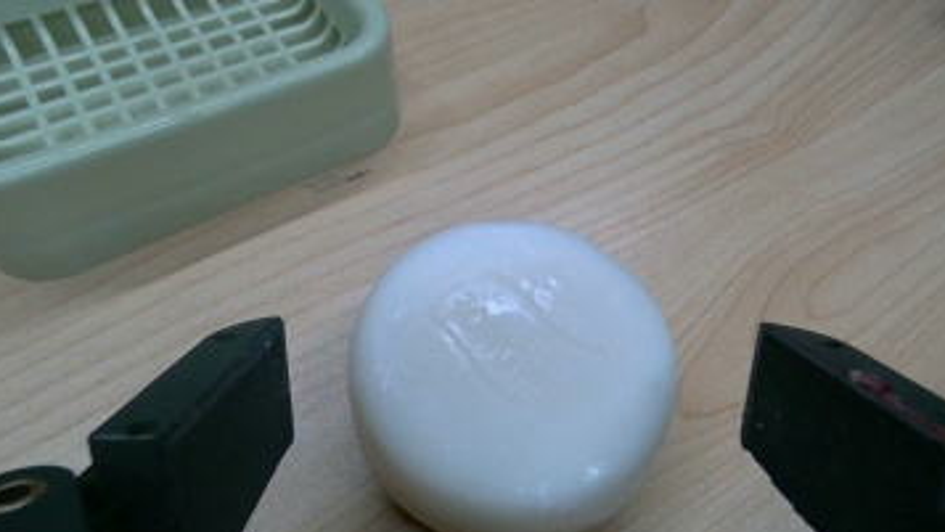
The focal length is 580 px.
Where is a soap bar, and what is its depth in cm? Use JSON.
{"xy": [512, 379], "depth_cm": 10.4}
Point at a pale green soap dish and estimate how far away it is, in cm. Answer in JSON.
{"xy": [268, 86], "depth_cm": 14.2}
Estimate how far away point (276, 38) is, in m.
0.175
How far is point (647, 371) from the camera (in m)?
0.107
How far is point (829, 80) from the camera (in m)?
0.208
